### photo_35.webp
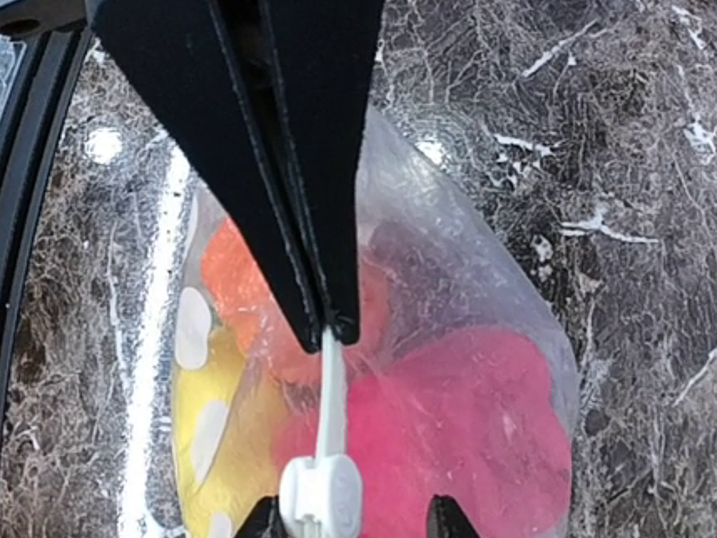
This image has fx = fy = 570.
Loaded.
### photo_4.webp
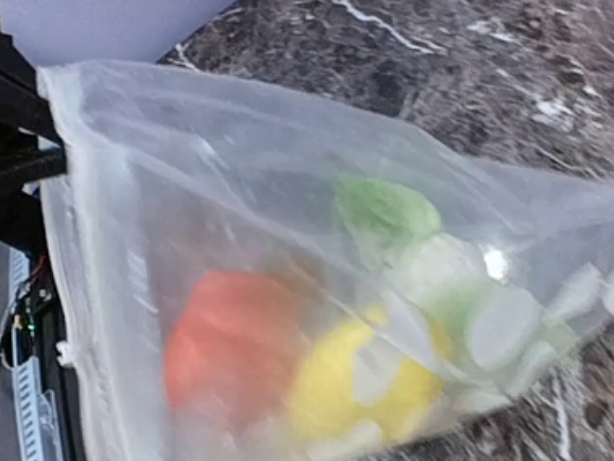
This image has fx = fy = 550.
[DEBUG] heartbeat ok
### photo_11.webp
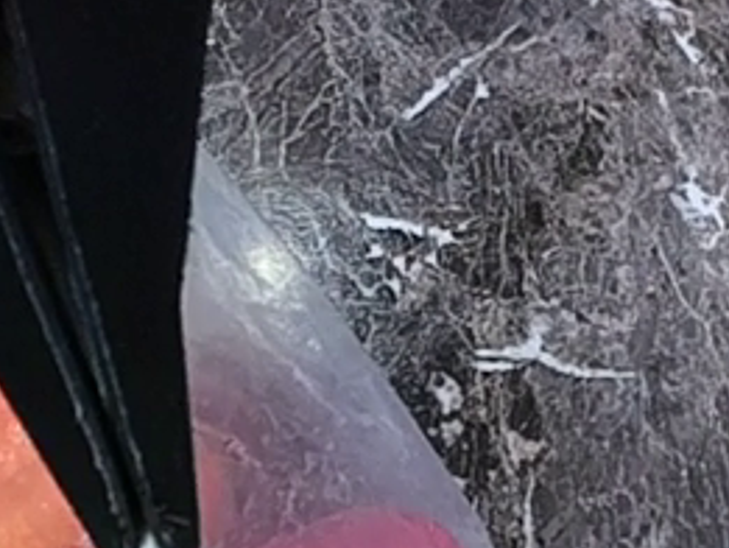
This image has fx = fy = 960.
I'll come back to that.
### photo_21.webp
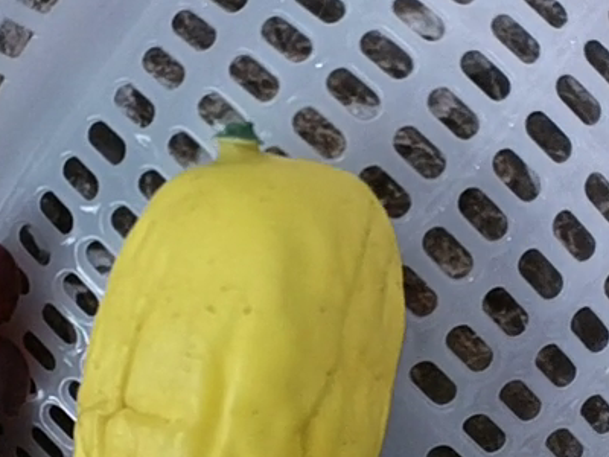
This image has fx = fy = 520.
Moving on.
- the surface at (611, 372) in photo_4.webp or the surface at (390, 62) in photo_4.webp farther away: The surface at (390, 62) in photo_4.webp
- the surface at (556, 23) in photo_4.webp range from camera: 40.7 cm
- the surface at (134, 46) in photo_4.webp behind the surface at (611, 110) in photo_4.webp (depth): 34.1 cm
